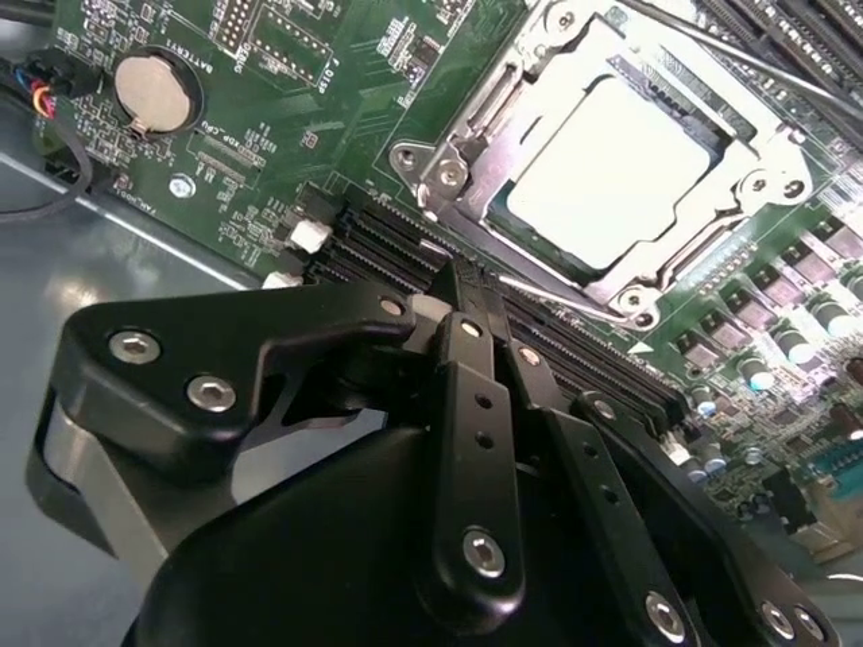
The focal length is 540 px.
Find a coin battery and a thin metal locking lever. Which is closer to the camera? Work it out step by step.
Coin battery: pixel (155, 85), depth ≈ 14.0 cm
Thin metal locking lever: pixel (565, 299), depth ≈ 17.4 cm
Compare the depths: 14.0 < 17.4
Answer: coin battery
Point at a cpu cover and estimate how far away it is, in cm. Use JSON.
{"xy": [465, 130], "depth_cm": 14.1}
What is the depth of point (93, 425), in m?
0.068
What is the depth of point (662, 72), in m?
0.132
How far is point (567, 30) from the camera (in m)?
0.126
